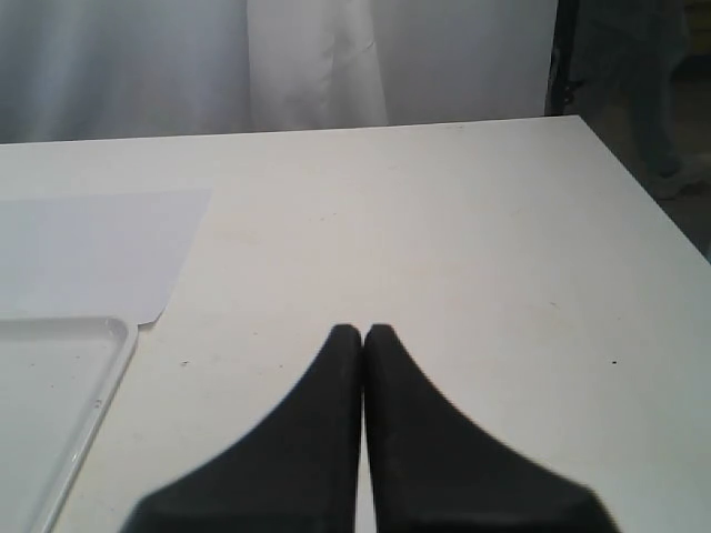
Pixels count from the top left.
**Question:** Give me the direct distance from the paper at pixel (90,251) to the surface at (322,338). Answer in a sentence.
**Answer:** It comes to 238mm.

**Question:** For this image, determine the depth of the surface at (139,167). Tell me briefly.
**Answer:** Approximately 618mm.

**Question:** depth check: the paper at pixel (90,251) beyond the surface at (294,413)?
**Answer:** yep

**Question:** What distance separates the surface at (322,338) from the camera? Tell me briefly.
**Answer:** 379mm, roughly.

